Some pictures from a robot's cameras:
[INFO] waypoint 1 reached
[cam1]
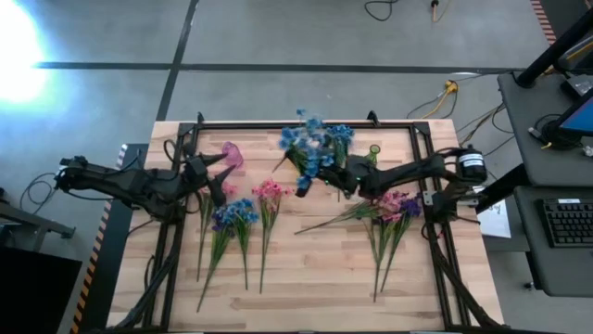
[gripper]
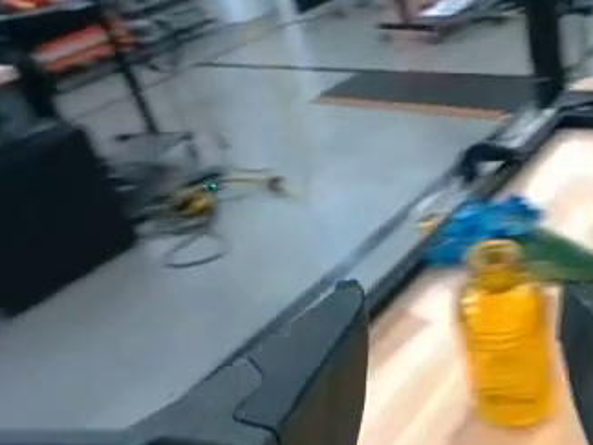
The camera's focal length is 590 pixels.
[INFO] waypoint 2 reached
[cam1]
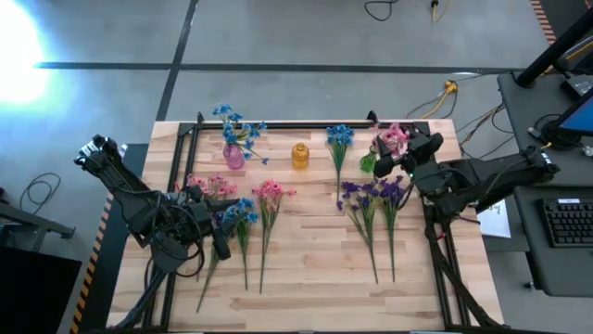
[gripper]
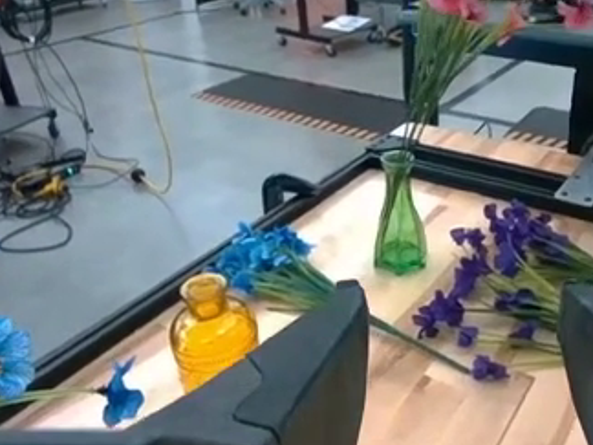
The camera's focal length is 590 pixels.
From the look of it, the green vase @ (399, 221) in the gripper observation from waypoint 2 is 0.64 m from the camera.
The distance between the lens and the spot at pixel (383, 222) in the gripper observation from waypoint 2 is 0.65 m.
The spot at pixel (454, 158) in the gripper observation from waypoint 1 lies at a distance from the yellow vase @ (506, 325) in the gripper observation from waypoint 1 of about 2.36 m.
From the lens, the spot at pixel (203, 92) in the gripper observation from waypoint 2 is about 3.93 m away.
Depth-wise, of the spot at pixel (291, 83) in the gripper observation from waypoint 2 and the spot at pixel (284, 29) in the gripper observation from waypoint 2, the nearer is the spot at pixel (291, 83) in the gripper observation from waypoint 2.
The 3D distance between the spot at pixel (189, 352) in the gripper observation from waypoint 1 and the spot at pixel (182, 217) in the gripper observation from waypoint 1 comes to 1.03 m.
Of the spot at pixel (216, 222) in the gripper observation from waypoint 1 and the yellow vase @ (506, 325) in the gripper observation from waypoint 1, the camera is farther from the spot at pixel (216, 222) in the gripper observation from waypoint 1.
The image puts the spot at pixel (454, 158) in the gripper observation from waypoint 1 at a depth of 2.62 m.
